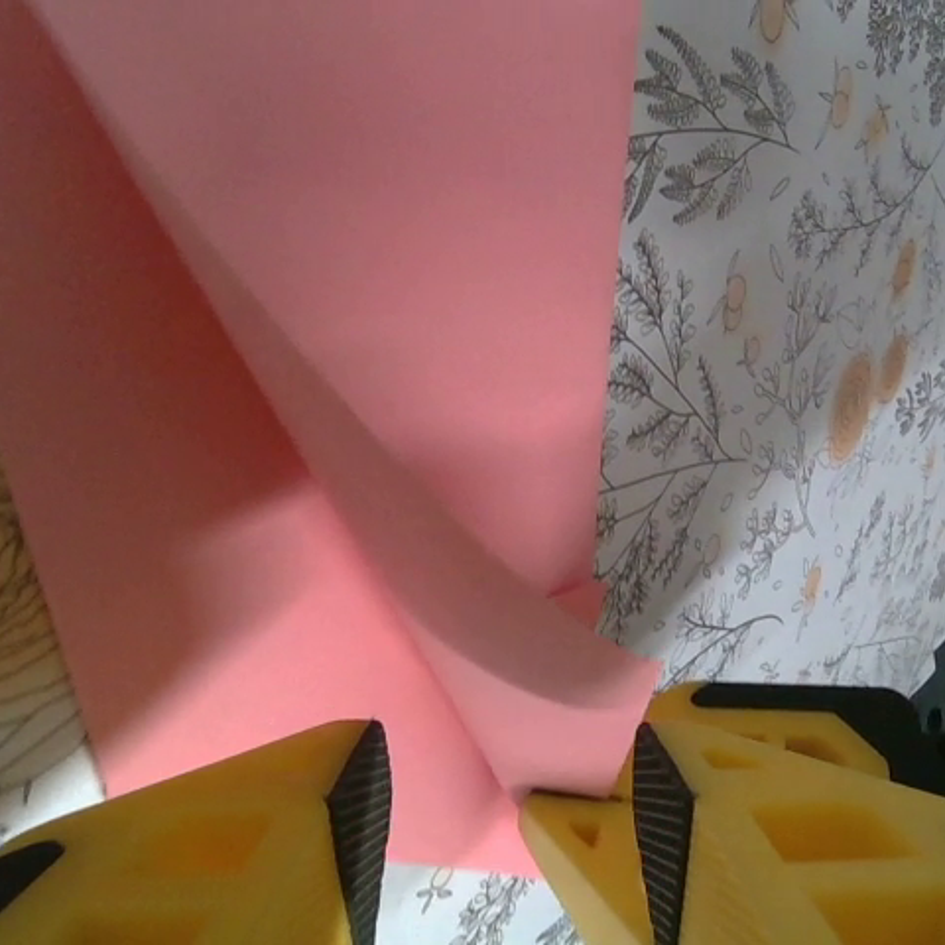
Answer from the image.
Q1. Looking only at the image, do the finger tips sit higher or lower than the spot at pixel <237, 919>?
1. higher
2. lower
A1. 1. higher

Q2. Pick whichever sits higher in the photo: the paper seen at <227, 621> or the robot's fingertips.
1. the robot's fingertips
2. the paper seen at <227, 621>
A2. 2. the paper seen at <227, 621>

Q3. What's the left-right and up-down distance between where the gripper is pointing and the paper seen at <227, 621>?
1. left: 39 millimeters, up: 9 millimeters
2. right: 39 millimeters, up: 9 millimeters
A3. 1. left: 39 millimeters, up: 9 millimeters

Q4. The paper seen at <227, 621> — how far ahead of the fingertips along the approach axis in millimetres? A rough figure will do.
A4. 15 millimeters

